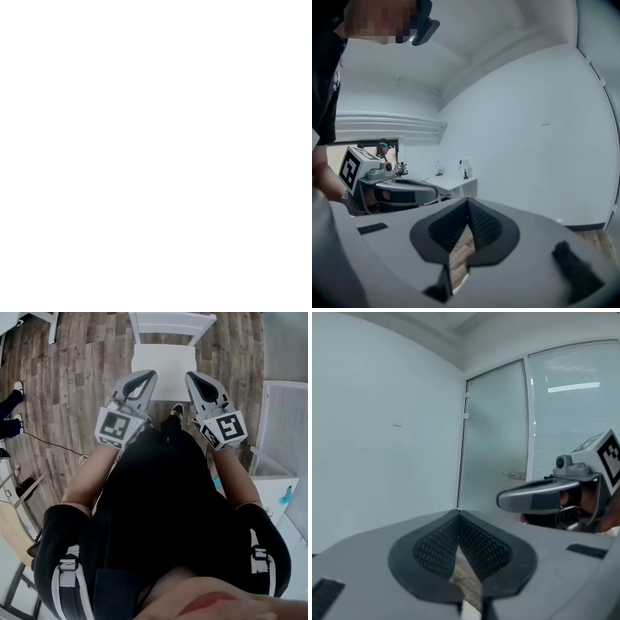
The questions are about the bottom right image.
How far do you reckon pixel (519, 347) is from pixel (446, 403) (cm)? 128.7 centimetres
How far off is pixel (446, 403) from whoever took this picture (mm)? 1532 millimetres
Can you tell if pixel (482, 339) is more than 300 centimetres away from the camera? No
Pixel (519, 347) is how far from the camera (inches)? 43.9 inches
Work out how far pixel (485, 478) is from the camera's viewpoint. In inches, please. 61.4 inches
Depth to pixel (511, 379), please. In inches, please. 49.4 inches
